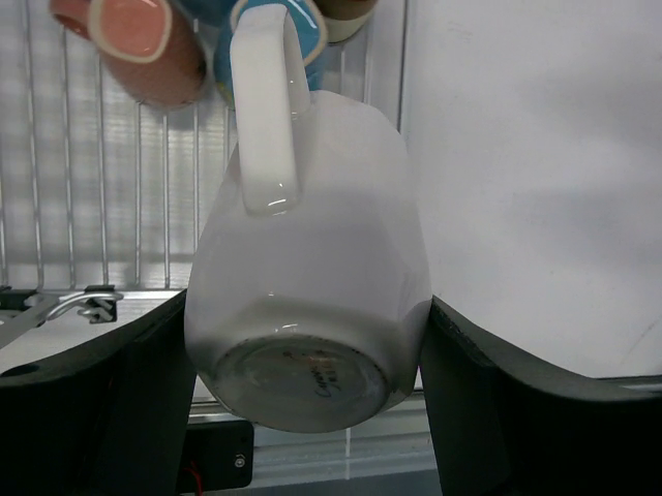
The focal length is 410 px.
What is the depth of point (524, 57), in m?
0.429
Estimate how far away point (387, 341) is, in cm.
10.0
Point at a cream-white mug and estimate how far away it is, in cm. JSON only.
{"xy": [310, 238], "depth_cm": 10.2}
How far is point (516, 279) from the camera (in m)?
0.468
